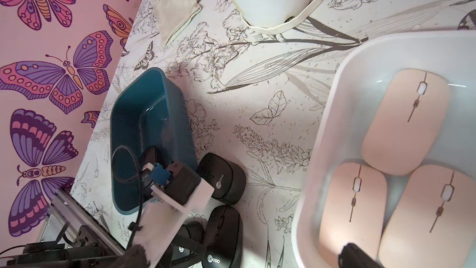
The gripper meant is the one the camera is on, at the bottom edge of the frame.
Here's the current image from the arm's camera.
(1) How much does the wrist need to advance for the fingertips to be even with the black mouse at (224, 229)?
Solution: 14.3 centimeters
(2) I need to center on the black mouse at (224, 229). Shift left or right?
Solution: Left
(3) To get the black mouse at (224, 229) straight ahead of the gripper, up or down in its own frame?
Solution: Down
